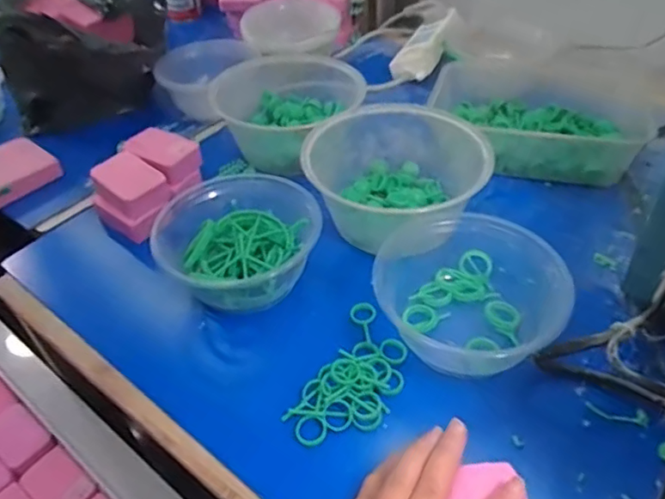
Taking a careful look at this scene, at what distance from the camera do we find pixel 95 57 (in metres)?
0.60

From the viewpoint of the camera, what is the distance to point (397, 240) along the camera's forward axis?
415mm

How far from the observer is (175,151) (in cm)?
54.1

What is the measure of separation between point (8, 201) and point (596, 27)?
0.79 metres

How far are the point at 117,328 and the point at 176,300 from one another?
61 mm

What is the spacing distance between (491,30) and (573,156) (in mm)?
362

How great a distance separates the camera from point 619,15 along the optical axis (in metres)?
0.71

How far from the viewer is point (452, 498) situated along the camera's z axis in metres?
0.32

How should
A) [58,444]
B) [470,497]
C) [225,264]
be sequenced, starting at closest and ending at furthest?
1. [470,497]
2. [225,264]
3. [58,444]

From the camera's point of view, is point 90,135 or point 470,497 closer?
point 470,497

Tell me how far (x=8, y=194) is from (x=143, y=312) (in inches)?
8.83

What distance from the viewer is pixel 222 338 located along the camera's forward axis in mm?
473

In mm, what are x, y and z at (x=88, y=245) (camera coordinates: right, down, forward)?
(-229, -6, 512)

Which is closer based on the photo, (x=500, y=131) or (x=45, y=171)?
(x=500, y=131)

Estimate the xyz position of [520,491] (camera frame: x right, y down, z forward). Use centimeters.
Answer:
(10.1, 12.8, 30.2)

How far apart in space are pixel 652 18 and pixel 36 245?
79.6 centimetres

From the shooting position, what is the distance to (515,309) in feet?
1.39

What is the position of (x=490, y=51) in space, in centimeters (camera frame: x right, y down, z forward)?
(20.6, -26.0, 68.2)

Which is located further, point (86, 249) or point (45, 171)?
point (45, 171)

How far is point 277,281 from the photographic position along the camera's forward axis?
0.45 m

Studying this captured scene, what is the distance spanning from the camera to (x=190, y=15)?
95.7 cm

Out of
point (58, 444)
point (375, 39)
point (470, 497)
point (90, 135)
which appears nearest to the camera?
point (470, 497)

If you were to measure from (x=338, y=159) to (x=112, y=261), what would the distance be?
0.24 meters
